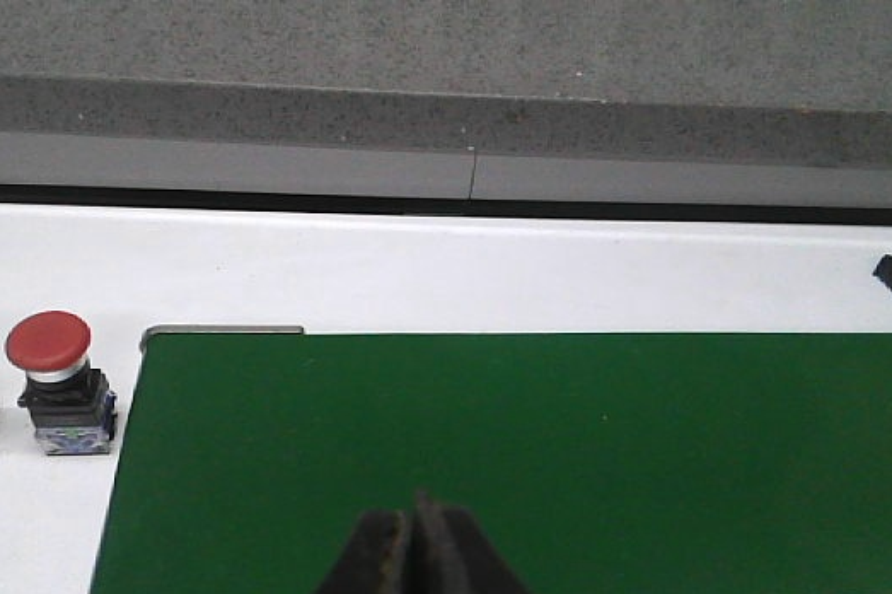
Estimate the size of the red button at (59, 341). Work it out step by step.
Physical span ≈ 3.8 cm
Edges: (5, 341), (89, 341)
Apparent span = 89 - 5 = 84 px
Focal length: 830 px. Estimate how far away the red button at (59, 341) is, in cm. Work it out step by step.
Depth = focal length · physical span / apparent span = 830 · 3.8 / 84 = 37.5 cm
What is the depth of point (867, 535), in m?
0.36
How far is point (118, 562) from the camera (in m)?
0.33
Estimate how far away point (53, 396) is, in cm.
41.2
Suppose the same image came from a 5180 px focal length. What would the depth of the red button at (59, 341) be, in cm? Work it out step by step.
Depth = focal length · physical span / apparent span = 5180 · 3.8 / 84 = 234.3 cm
